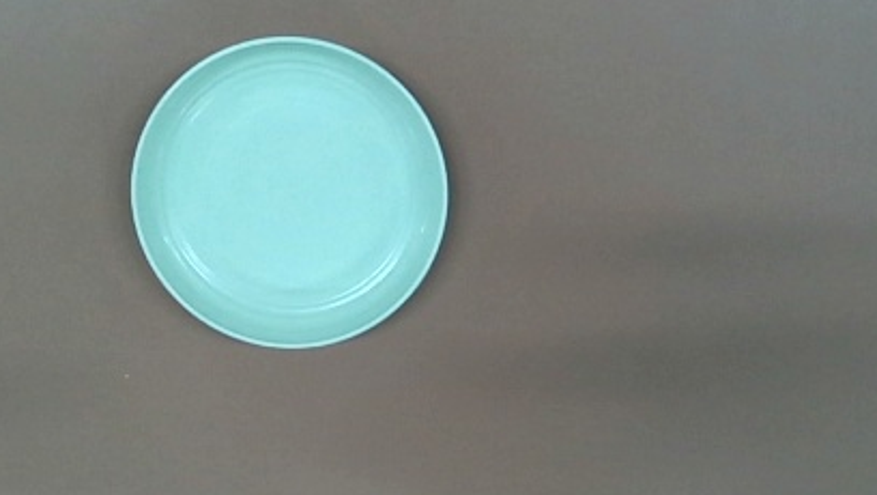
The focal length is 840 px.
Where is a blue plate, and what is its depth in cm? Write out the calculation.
Pixel: (291, 168)
Edge pixels: (178, 81), (400, 303)
Span in the image = √((400 - 178)² + (303 - 81)²) = 314 px
Real span ≈ 19.8 cm
Depth = focal length × real span / span in the image = 840 × 19.8 / 314 = 53.0 cm
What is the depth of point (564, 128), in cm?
54.0
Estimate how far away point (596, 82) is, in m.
0.533
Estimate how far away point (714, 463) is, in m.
0.609
